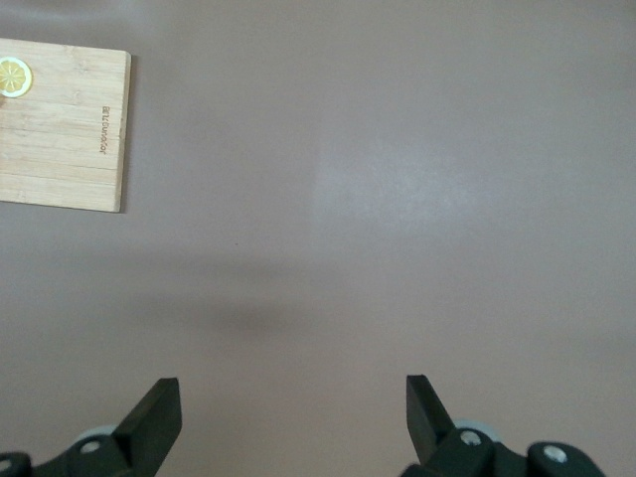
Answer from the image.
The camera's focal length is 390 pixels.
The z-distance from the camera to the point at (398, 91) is 570mm.
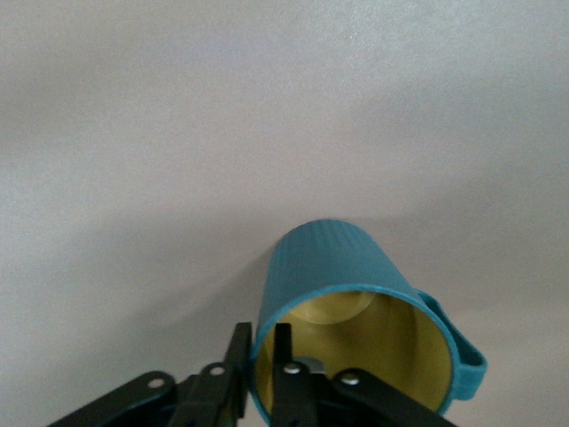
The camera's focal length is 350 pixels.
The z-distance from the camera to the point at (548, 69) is 194mm.
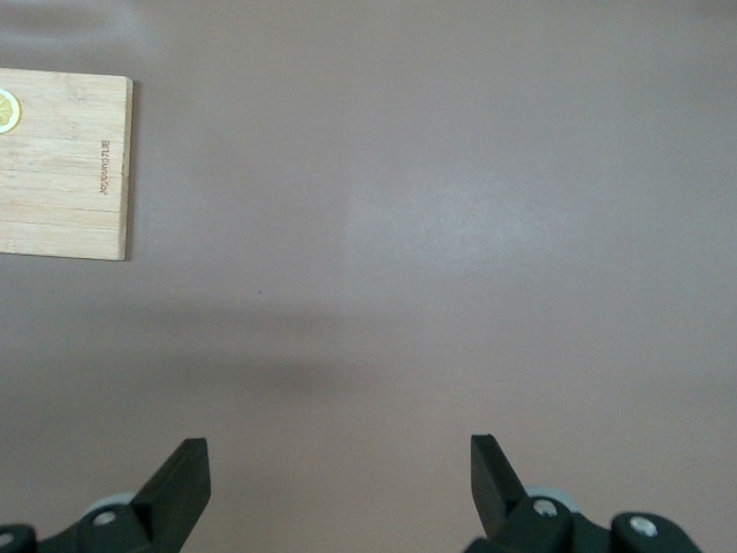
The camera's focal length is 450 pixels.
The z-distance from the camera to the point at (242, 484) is 605mm.
